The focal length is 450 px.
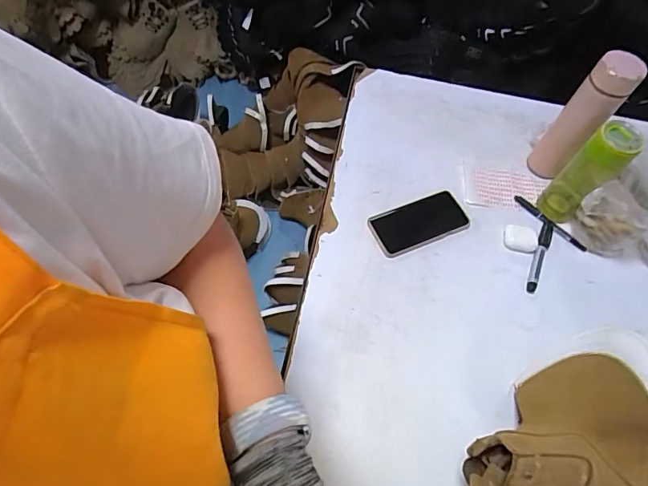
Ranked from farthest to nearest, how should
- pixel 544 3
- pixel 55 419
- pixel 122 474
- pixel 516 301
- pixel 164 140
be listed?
pixel 544 3 → pixel 516 301 → pixel 164 140 → pixel 122 474 → pixel 55 419

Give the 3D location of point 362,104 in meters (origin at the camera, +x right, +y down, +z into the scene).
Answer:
(0.078, -0.285, 0.934)

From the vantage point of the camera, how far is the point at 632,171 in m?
0.787

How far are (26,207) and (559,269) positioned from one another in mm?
785

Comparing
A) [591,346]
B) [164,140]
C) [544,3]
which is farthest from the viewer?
[544,3]

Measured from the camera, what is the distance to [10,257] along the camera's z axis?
0.533ft

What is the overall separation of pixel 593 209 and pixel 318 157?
1.018 m

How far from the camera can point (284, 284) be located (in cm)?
136.8

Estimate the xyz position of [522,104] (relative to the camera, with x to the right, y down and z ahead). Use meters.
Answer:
(0.419, -0.293, 0.970)

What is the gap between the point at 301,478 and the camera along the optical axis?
273 millimetres

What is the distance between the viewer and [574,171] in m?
0.758

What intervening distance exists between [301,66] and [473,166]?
1002 millimetres

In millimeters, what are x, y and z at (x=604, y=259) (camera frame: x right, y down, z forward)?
(476, 28, 784)

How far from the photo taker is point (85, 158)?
207 millimetres

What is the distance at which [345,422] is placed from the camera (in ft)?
2.034

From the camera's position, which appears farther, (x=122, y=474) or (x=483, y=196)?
(x=483, y=196)

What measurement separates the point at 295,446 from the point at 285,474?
0.065ft

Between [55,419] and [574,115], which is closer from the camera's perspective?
[55,419]

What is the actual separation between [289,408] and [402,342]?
39.8 cm

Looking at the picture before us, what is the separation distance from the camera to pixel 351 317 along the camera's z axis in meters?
0.687

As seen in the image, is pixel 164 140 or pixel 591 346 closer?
pixel 164 140

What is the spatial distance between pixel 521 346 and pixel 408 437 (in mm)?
227

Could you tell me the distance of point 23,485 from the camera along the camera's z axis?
17.1 cm
